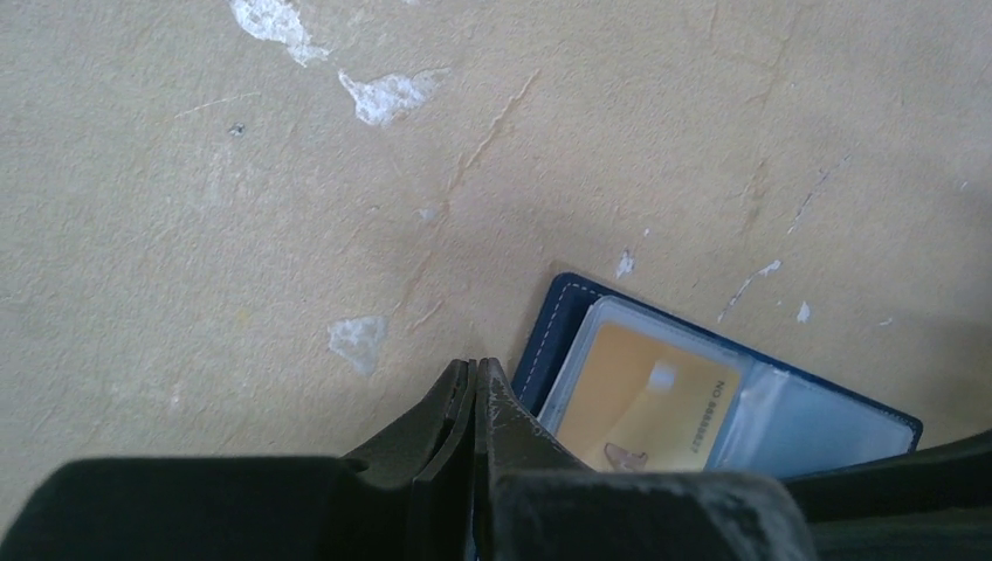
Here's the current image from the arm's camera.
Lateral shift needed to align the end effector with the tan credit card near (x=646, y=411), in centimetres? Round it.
Looks like 5 centimetres right.
